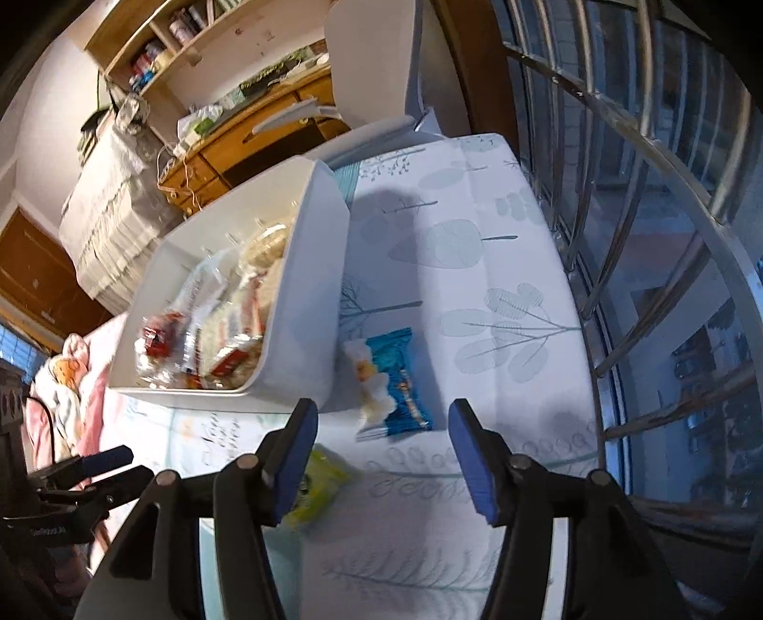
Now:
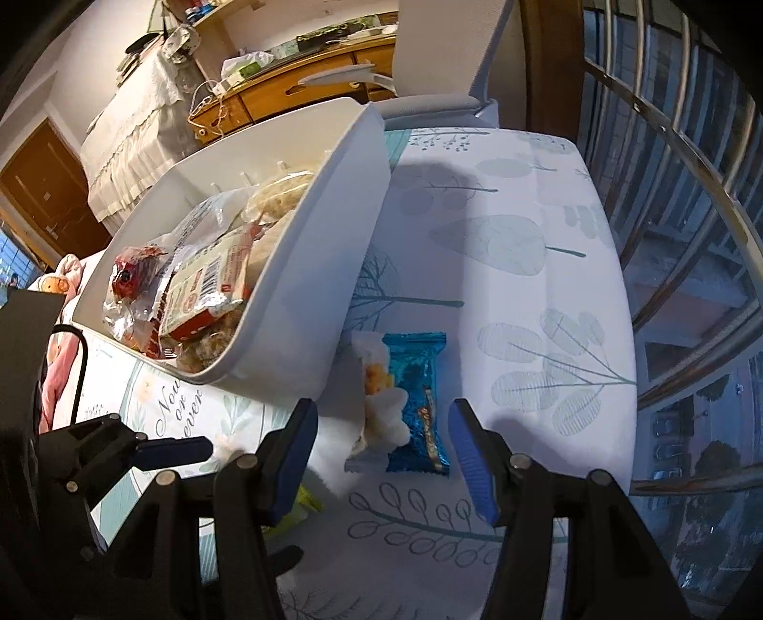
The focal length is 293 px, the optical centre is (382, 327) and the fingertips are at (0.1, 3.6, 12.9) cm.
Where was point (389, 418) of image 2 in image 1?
[378, 395]
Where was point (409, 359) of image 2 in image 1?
[387, 351]
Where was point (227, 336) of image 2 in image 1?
[254, 364]
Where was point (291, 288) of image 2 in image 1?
[293, 320]
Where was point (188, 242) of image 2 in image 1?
[198, 302]
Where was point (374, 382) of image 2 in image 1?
[364, 373]
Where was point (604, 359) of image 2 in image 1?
[545, 316]
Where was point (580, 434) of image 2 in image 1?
[533, 379]
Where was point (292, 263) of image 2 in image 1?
[289, 302]
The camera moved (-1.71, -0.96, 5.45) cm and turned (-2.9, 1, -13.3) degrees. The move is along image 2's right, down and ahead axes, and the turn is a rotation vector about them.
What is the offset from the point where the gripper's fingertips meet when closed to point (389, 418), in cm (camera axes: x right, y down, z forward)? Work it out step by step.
In image 1: (378, 395)
Lens distortion: small
Without the rotation = (378, 395) rotated by (2.9, -1, 13.3) degrees = (359, 376)
Disparity in y = 376 - 418 = -42 px
Pixels from centre = 376 - 327 = 49 px
Depth = (focal length * move down - pixels from centre * move ahead) / disparity = (293 * (-0.96) - 49 * 5.45) / (-42) = (-281.28 - 267.05) / (-42) = -548.33 / (-42) = 13.1 cm
Right of the camera ≈ 0.3 cm
Down from the camera ≈ 4.2 cm
Offset = (right, down, depth) - fingertips = (0.3, 4.2, 13.1) - (0.1, 3.6, 12.9) = (0.2, 0.6, 0.2) cm
Between the fingers? yes
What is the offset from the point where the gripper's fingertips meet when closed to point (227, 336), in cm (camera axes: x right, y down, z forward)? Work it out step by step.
In image 1: (254, 364)
Lens distortion: too large to triangulate
Depth ≈ 12.6 cm
Right of the camera ≈ -7.4 cm
Down from the camera ≈ 0.4 cm
Offset = (right, down, depth) - fingertips = (-7.4, 0.4, 12.6) - (0.1, 3.6, 12.9) = (-7.5, -3.2, -0.3) cm
Between the fingers? no
